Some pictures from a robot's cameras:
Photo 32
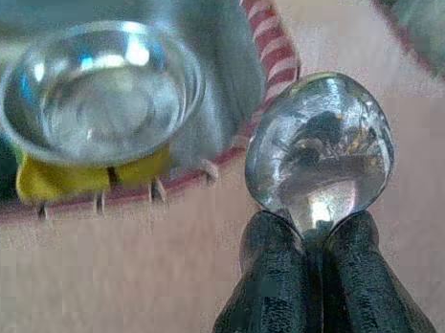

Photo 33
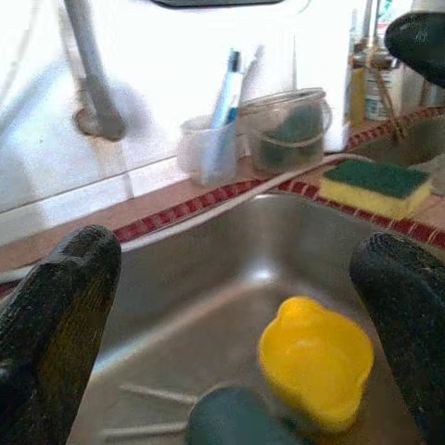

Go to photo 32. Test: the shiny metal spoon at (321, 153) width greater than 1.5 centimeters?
Yes
